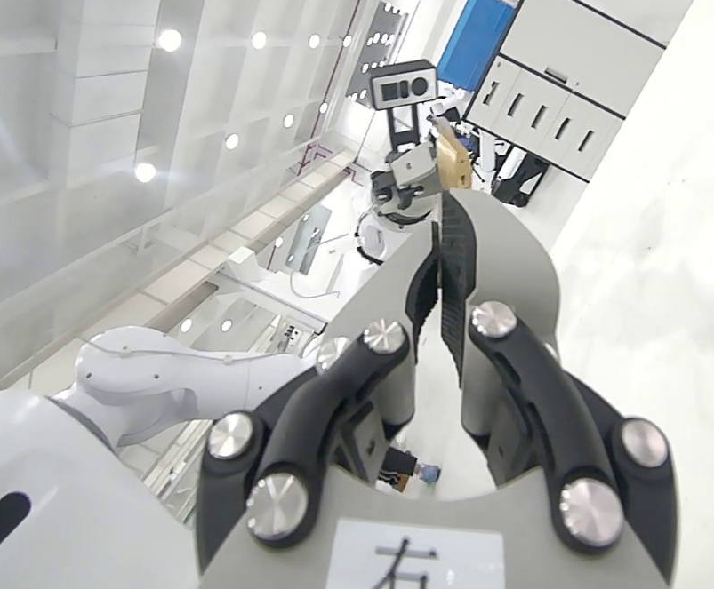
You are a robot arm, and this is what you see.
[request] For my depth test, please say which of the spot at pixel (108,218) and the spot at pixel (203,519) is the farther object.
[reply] spot at pixel (108,218)
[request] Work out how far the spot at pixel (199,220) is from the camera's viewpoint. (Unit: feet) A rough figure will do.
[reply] 20
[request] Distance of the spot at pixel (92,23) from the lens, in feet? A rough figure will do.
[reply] 12
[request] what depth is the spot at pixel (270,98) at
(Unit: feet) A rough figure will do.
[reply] 20
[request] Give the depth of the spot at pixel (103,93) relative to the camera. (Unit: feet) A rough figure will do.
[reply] 13
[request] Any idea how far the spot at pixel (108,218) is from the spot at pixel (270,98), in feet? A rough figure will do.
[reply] 9
